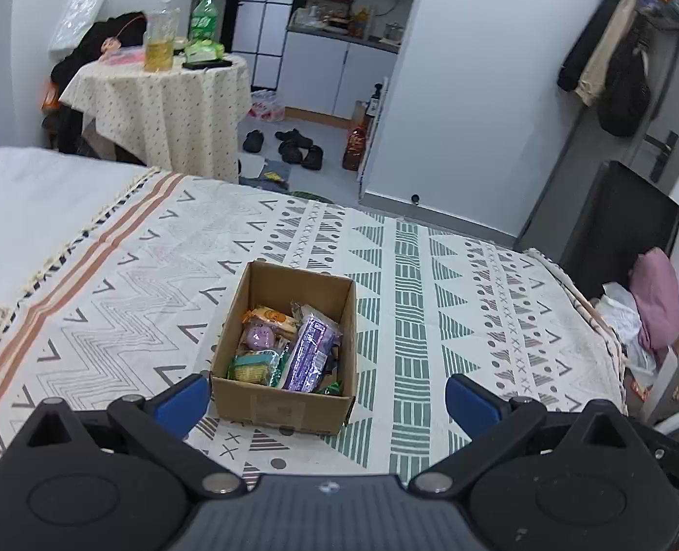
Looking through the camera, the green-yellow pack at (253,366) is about 38.9 cm away.
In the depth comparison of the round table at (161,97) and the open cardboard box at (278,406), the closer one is the open cardboard box.
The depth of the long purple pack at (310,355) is 41.6 cm.
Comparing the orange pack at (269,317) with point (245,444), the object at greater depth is the orange pack at (269,317).
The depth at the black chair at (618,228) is 75.4 cm.
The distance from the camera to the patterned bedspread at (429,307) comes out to 64.6 cm.
